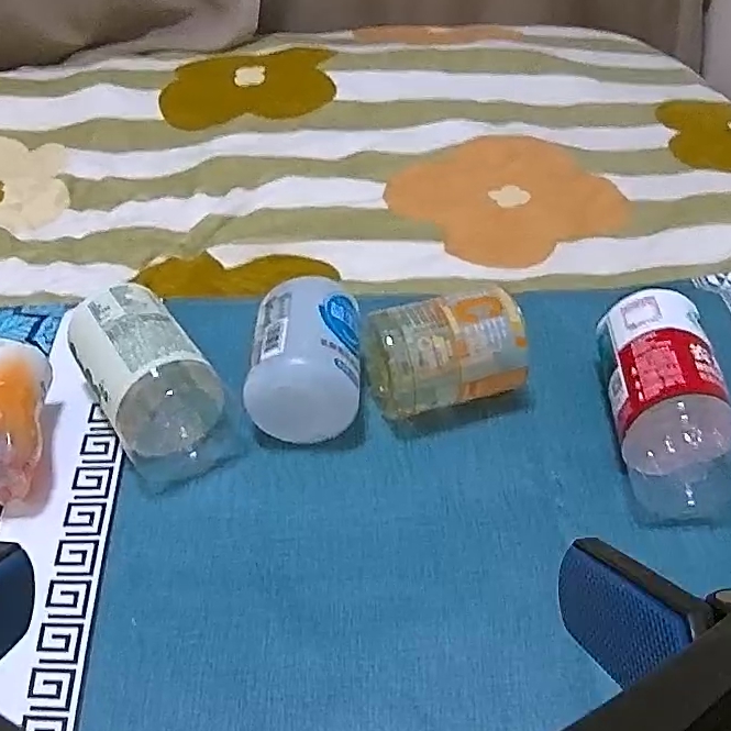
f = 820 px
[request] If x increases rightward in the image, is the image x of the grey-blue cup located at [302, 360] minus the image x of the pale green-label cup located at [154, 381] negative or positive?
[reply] positive
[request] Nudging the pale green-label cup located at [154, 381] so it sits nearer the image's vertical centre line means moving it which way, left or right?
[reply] right
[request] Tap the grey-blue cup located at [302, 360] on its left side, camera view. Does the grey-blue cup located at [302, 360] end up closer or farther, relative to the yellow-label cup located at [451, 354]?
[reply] closer
